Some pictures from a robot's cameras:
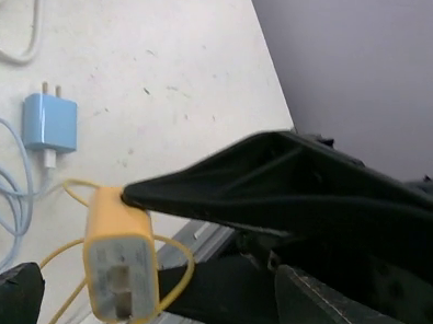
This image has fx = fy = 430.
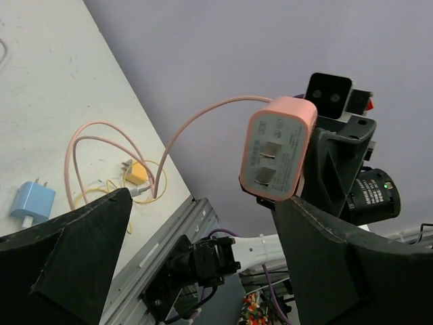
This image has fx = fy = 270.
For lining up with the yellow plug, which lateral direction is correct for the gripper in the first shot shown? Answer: Left
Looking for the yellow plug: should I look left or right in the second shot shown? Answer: Left
